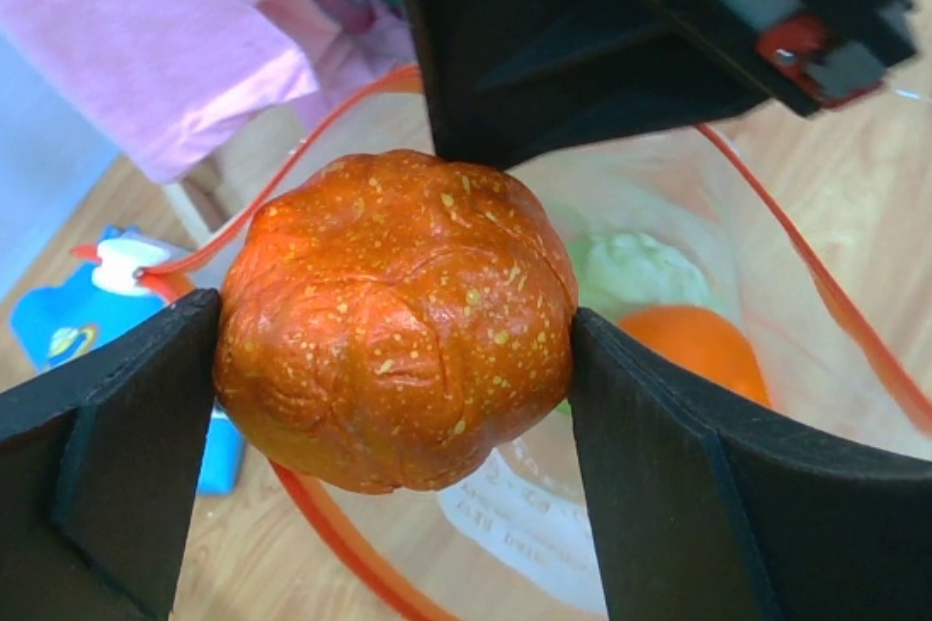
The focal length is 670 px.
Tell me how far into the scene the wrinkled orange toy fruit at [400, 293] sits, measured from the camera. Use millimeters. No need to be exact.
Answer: 117 mm
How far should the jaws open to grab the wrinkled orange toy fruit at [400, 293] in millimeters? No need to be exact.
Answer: 68 mm
